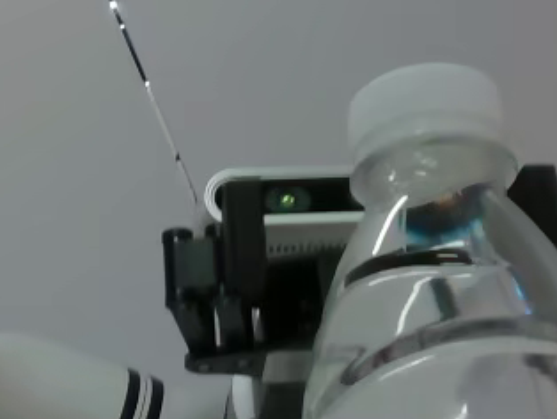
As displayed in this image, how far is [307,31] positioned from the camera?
2.905ft

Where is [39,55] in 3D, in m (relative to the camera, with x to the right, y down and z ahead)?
(-0.191, -0.123, 0.853)

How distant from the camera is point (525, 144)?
0.914m

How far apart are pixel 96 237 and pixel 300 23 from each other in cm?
24.2

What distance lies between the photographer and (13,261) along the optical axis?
84.9 cm

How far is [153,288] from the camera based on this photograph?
2.846 feet

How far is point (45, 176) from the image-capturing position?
0.853 meters

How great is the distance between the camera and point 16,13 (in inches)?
33.47

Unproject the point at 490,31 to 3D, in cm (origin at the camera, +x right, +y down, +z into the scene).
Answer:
(17.7, -14.9, 90.9)

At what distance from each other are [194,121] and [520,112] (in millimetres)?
275

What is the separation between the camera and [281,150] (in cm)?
88.2

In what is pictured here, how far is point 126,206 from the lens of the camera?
0.863 metres

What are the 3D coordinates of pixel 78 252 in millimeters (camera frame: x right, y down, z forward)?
(-160, 35, 857)

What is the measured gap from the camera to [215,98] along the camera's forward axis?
0.874 metres
